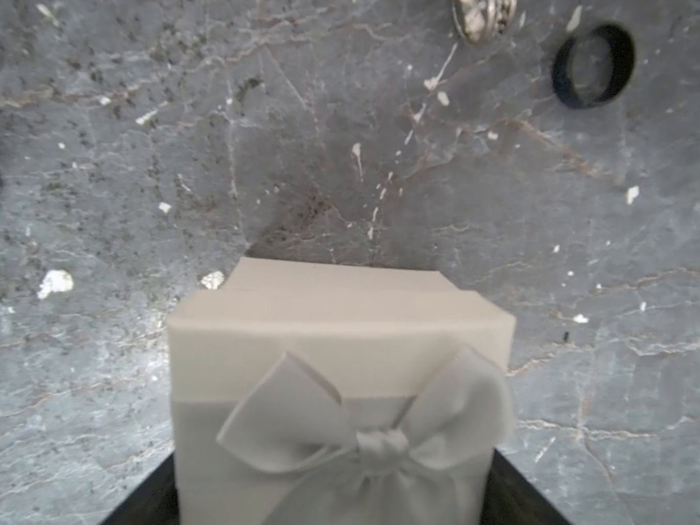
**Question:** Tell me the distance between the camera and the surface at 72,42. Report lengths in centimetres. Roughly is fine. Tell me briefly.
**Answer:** The depth is 10 centimeters.

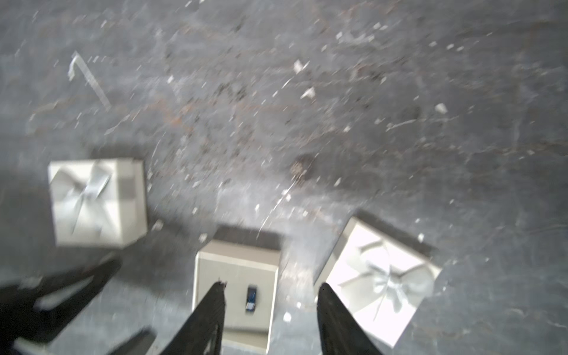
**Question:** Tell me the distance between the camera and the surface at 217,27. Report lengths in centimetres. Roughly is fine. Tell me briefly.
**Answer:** The depth is 19 centimeters.

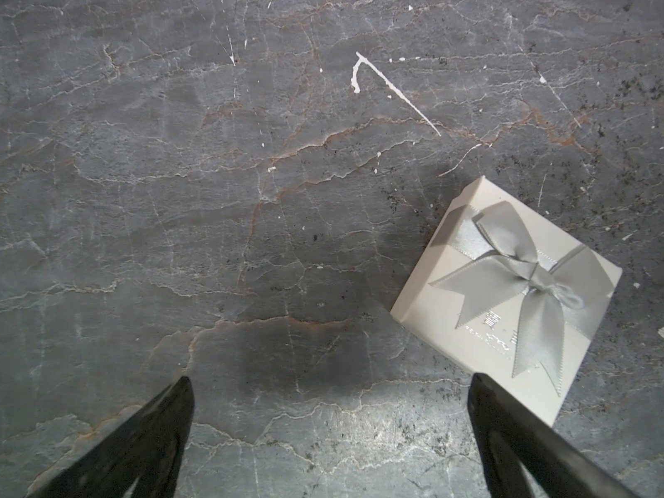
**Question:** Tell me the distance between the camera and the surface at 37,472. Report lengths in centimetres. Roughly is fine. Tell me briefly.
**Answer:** The depth is 14 centimeters.

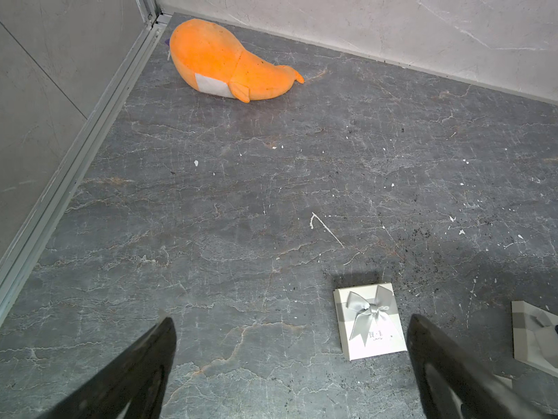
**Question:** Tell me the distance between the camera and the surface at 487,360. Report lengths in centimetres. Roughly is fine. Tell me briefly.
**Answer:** The depth is 31 centimeters.

